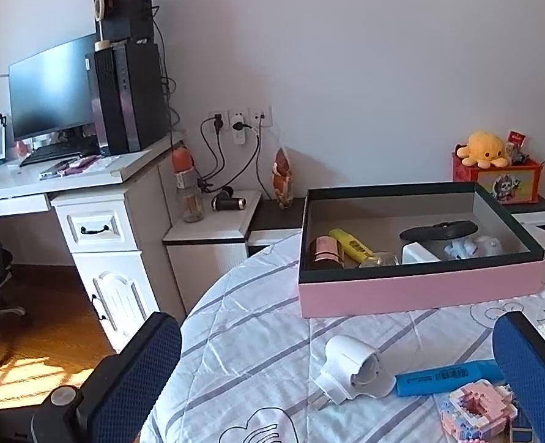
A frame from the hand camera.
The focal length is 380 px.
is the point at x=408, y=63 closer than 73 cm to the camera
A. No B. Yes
A
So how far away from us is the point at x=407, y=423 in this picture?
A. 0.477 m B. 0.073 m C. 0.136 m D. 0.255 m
D
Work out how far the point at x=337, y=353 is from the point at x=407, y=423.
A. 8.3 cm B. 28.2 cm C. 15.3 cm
A
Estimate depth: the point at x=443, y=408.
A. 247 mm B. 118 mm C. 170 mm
A
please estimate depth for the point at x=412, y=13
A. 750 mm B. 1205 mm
B
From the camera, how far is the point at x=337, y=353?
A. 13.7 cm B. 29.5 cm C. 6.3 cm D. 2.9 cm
B
